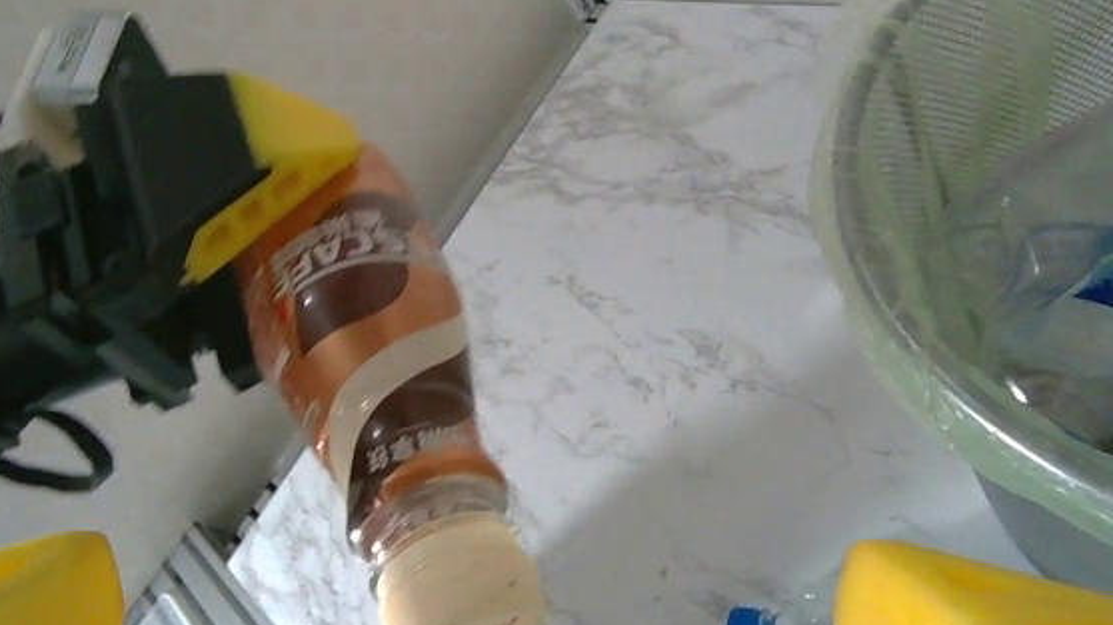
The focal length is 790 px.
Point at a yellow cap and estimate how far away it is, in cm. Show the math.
Location: (462, 606)
Edge pixels: (383, 619), (538, 581)
Size in pixels = sqrt((538 - 383)^2 + (619 - 581)^2) = 160 px
Physical size: about 3.2 cm
Depth = focal length * physical size / size in pixels = 790 * 3.2 / 160 = 15.8 cm
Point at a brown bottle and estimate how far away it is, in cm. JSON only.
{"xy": [356, 322], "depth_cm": 19.0}
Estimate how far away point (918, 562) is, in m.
0.082
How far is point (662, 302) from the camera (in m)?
0.619
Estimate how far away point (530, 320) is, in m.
0.683
